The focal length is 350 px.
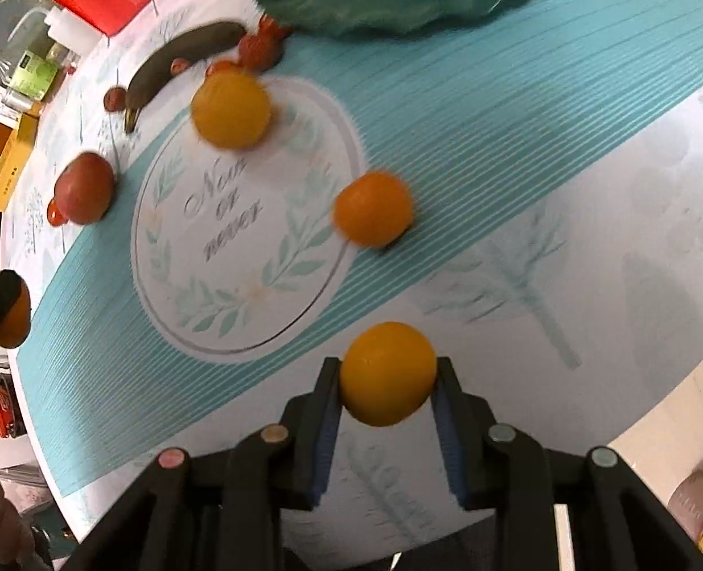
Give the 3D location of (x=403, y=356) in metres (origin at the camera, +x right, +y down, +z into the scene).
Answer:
(0.015, 0.021, 0.102)

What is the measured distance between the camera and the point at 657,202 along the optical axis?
13.5 cm

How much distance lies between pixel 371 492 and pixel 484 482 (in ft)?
0.44

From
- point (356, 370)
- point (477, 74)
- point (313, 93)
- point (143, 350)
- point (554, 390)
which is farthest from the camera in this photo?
point (143, 350)

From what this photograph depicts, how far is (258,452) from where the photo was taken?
7.3cm

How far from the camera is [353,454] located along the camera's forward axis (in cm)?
17.8

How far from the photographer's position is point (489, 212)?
0.544ft

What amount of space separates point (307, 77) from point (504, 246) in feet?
0.56

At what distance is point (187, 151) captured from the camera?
0.773 feet

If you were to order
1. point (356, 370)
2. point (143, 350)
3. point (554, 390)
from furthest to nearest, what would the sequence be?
point (143, 350) > point (554, 390) > point (356, 370)

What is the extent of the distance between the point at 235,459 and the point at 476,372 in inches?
5.06

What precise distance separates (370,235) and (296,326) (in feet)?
0.23

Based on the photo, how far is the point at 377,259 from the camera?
0.598 feet

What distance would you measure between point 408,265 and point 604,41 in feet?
0.69

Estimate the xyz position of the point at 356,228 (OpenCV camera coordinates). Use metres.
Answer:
(0.002, -0.026, 0.156)

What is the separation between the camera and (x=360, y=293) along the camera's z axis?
0.603 feet

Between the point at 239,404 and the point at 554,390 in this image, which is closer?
the point at 554,390

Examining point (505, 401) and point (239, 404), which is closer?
point (505, 401)

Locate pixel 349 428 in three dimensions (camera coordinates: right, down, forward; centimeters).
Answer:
(-0.2, 7.8, 18.0)

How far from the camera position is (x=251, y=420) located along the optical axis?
0.653ft

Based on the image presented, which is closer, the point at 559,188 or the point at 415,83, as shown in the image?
the point at 559,188

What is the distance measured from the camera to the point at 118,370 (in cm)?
24.4

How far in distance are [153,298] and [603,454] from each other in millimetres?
273
